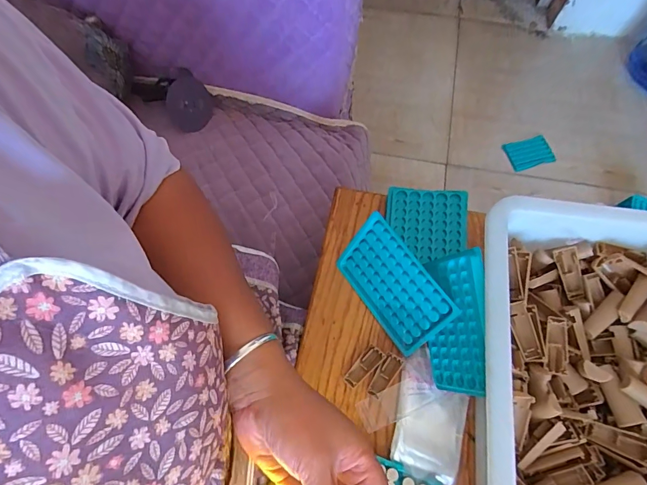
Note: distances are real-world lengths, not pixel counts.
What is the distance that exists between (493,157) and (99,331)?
116.0cm

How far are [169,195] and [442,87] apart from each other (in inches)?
43.47

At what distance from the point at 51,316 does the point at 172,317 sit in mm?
55

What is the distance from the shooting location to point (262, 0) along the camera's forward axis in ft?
1.706

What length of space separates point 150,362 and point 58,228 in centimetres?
7.6

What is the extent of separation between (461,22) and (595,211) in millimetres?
1192

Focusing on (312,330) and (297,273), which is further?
(297,273)

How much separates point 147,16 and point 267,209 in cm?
33.0

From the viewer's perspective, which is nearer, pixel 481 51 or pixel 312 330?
pixel 312 330

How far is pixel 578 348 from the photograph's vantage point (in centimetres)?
36.6

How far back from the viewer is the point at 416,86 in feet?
4.004

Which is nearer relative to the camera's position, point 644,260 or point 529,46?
point 644,260

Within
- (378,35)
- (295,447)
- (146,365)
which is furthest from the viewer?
(378,35)

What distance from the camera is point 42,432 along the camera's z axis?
15.8cm

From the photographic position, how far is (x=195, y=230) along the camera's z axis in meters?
0.334

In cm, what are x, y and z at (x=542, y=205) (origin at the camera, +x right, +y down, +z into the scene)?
(20.0, -3.4, 36.9)

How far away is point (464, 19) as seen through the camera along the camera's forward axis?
4.330 feet

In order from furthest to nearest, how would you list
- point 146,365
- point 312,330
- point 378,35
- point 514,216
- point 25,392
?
point 378,35
point 312,330
point 514,216
point 146,365
point 25,392

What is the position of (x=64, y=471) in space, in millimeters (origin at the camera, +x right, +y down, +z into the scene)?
(-108, 95, 163)

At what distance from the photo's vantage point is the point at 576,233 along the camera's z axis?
1.261ft

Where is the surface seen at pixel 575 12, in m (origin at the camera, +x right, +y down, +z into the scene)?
(0.760, -0.693, 1.216)

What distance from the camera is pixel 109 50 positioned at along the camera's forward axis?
1.939ft

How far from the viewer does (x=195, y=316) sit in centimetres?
22.1
